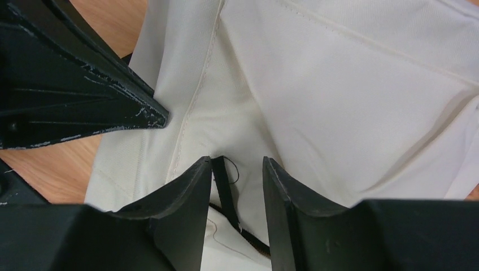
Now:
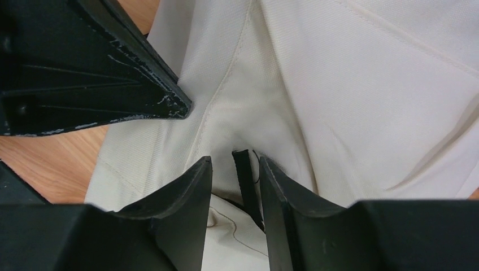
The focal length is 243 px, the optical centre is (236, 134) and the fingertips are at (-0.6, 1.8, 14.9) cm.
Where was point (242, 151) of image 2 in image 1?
[218, 157]
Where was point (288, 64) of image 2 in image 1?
[254, 75]
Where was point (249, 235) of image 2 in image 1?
[229, 236]
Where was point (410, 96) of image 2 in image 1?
[384, 99]
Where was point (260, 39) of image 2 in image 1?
[227, 54]
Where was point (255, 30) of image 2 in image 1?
[221, 45]
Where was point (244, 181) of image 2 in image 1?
[221, 185]
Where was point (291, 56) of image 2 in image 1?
[257, 68]
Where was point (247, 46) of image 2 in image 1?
[215, 60]
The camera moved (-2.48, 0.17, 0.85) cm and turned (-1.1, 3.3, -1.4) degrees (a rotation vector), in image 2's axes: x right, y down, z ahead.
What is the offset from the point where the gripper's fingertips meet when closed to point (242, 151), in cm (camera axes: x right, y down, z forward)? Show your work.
Same point in image 1: (218, 157)
Lens distortion: small
With the camera's turn undone = (218, 157) rotated by (1.1, -3.3, 1.4) degrees = (203, 152)
Parallax in x = 203 − 242 = -39 px
Pixels from centre = 203 − 236 = -33 px
Depth = (focal length × move right − pixels from centre × move ahead) ÷ parallax = (243 × (-2.48) − (-33) × 0.85) ÷ (-39) = (-602.64 − (-28.05)) ÷ (-39) = -574.59 ÷ (-39) = 14.7 cm
Right of the camera = (x − centre x) × depth ÷ focal length = (242 − 236) × 14.7 ÷ 243 = 0.4 cm
Down from the camera = (y − centre y) × depth ÷ focal length = (151 − 134) × 14.7 ÷ 243 = 1.0 cm
From the fingertips = (right, down, depth) − fingertips = (0.4, 1.0, 14.7) − (-0.6, 1.8, 14.9) = (1.0, -0.8, -0.2) cm
Between the fingers? yes
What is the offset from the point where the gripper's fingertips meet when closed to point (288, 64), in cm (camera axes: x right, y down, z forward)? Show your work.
Same point in image 1: (254, 75)
Lens distortion: small
With the camera's turn undone = (254, 75) rotated by (1.1, -3.3, 1.4) degrees = (242, 70)
Parallax in x = 242 − 288 = -46 px
Pixels from centre = 242 − 236 = 6 px
Depth = (focal length × move right − pixels from centre × move ahead) ÷ parallax = (243 × (-2.48) − 6 × 0.85) ÷ (-46) = (-602.64 − 5.1) ÷ (-46) = -607.74 ÷ (-46) = 13.2 cm
Right of the camera = (x − centre x) × depth ÷ focal length = (288 − 236) × 13.2 ÷ 243 = 2.8 cm
Down from the camera = (y − centre y) × depth ÷ focal length = (64 − 134) × 13.2 ÷ 243 = -3.8 cm
From the fingertips = (right, down, depth) − fingertips = (2.8, -3.8, 13.2) − (-0.6, 1.8, 14.9) = (3.4, -5.6, -1.7) cm
Between the fingers? no
